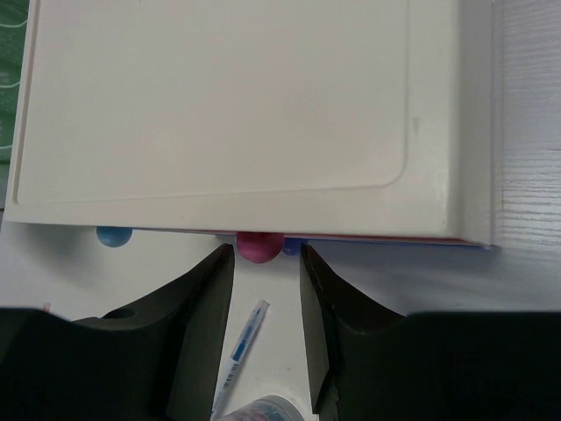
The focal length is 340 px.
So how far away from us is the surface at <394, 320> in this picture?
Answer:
Roughly 7.2 centimeters from the viewpoint.
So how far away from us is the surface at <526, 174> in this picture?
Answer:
It's roughly 18.5 centimeters from the lens.
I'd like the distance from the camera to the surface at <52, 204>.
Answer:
The camera is 15.9 centimeters from the surface at <52, 204>.
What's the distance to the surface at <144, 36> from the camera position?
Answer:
The depth is 12.9 centimeters.
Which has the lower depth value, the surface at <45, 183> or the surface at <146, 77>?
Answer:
The surface at <146, 77>, it seems.
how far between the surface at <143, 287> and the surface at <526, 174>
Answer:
Roughly 35.9 centimeters in a straight line.
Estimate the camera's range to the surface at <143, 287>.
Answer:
About 37.7 centimeters from the camera.
